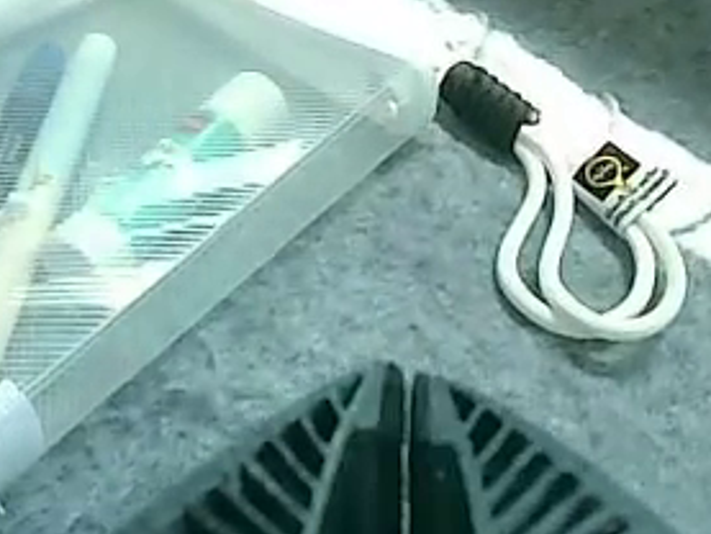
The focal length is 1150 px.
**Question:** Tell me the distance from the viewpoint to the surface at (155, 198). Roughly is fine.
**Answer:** 321 millimeters

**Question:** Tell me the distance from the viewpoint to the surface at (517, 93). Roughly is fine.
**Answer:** 358 millimeters

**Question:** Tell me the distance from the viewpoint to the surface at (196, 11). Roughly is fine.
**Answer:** 379 millimeters

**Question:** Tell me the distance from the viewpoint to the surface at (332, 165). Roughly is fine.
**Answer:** 340 millimeters

